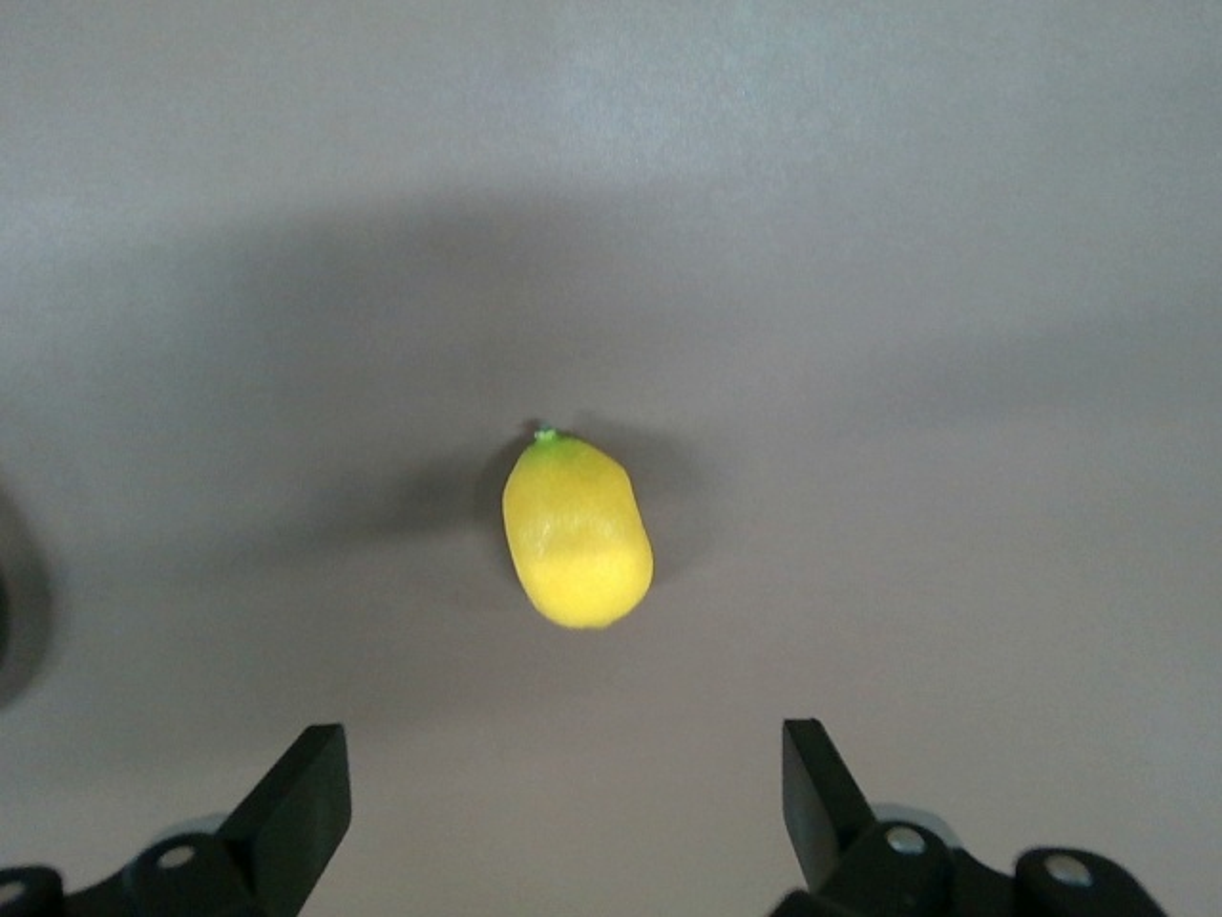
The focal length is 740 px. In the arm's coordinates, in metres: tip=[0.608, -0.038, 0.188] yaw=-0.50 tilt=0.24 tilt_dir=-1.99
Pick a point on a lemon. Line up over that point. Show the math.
Lemon: pixel (575, 530)
Going straight down, the gripper lands at: (577, 477)
Gap right in the picture ≈ -0.001 m
Gap up in the picture ≈ -0.019 m
Picture right, in the arm's axes = (cos(yaw), sin(yaw)) = (cos(-0.50), sin(-0.50)) = (0.878, -0.479)
Picture up, in the arm's axes = (-sin(yaw), cos(yaw)) = (0.479, 0.878)
Move = gap right × picture right + gap up × picture up = -0.001 × (0.878, -0.479) + (-0.019) × (0.479, 0.878) = (-0.010, -0.016) m
New position = tip + move = (0.608, -0.038) + (-0.010, -0.016) = (0.598, -0.054) m
Distance to move = √((-0.010)² + (-0.016)²) = 0.019 m
Already lined up (within 0.02 m)? 0.019 < 0.02, so yes
